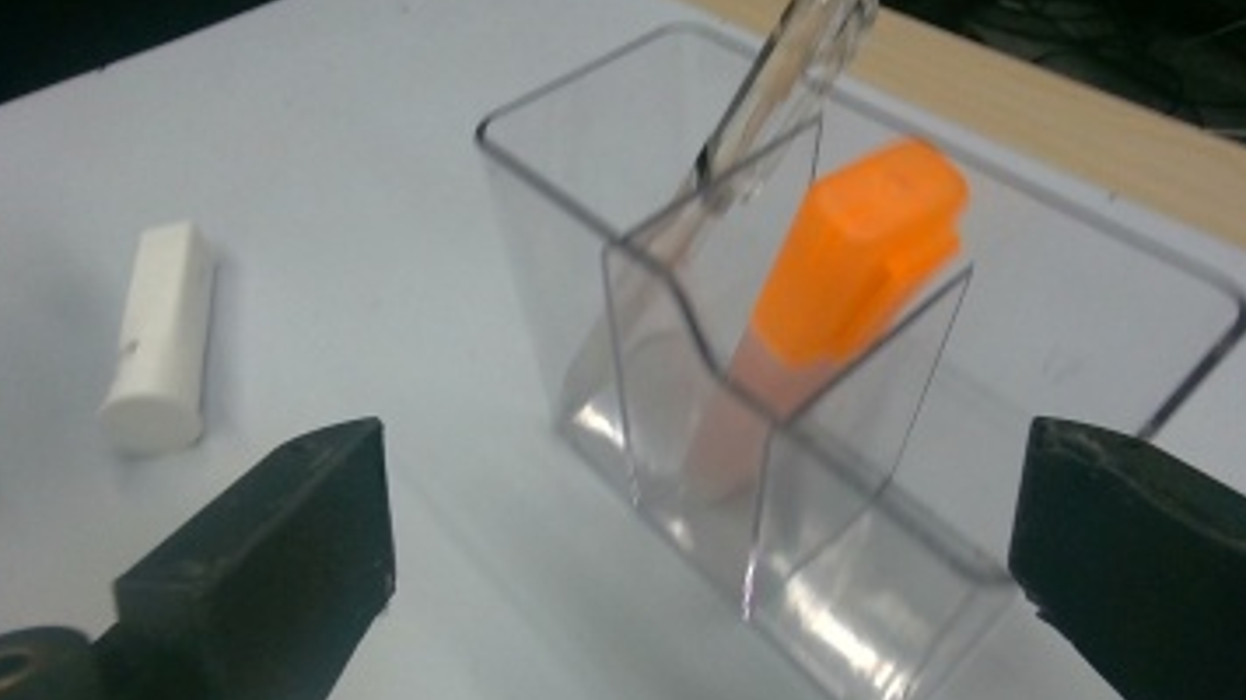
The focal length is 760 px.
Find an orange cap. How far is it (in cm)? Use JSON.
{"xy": [869, 236], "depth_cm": 10.9}
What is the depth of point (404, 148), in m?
0.328
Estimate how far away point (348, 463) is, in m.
0.084
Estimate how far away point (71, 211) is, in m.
0.315
